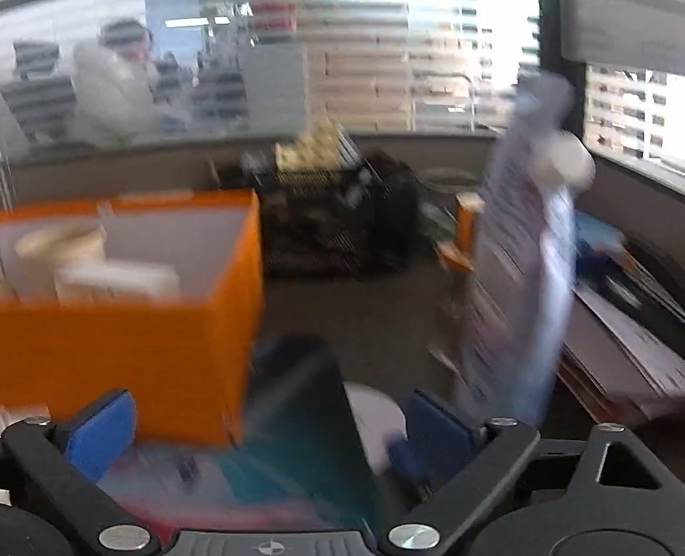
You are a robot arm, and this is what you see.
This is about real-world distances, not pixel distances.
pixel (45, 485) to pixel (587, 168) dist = 20 centimeters
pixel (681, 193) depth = 36 centimeters
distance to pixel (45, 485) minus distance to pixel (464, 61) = -46 centimeters
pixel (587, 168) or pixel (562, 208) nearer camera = pixel (587, 168)
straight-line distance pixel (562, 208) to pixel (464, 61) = 39 centimeters
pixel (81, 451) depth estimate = 9 centimeters
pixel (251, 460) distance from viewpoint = 27 centimeters
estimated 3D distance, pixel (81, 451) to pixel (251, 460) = 20 centimeters
